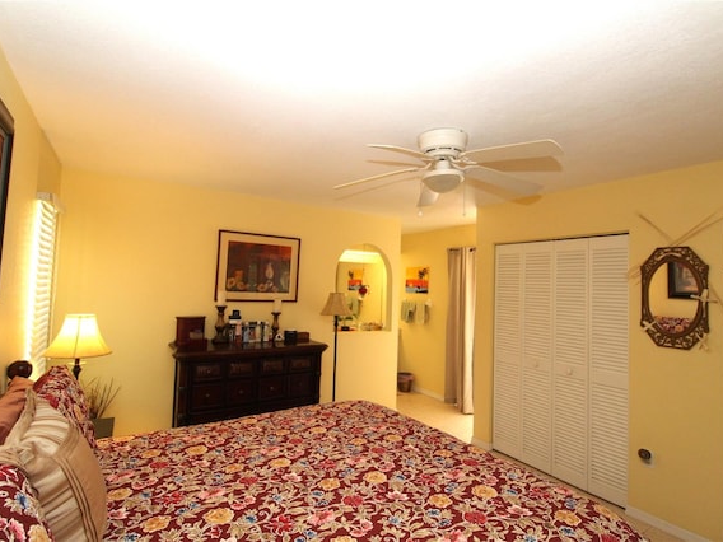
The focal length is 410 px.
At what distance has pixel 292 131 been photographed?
2329 millimetres

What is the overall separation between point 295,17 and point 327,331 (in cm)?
354

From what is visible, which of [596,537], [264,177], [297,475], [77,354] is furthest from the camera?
[264,177]

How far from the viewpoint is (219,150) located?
2731 mm

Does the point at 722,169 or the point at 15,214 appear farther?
the point at 722,169

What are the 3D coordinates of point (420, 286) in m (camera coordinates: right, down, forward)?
(0.92, 0.25, 6.35)

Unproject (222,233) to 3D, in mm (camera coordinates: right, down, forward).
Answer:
(-1345, -363, 3932)

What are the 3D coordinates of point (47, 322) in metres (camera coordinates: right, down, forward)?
(-2.31, 0.38, 3.00)

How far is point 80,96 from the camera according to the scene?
6.52ft

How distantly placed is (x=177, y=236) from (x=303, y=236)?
1.25 meters

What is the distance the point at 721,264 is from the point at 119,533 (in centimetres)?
342

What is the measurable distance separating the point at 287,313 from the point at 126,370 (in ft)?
4.98

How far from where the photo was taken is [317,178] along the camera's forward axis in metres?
3.33

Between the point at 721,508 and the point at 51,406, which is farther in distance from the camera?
the point at 721,508

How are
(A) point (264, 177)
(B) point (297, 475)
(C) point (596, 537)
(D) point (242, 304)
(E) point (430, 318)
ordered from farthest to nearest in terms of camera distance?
(E) point (430, 318)
(D) point (242, 304)
(A) point (264, 177)
(B) point (297, 475)
(C) point (596, 537)

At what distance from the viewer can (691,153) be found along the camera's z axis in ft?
8.16

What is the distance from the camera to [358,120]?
213 cm

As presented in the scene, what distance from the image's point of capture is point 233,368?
3.46 meters

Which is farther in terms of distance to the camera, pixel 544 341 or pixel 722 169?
pixel 544 341

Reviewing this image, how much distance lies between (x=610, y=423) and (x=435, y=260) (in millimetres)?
3309

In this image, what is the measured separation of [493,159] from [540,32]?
685 mm

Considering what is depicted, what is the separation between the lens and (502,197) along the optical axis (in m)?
3.77

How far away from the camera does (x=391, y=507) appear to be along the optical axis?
1579 mm
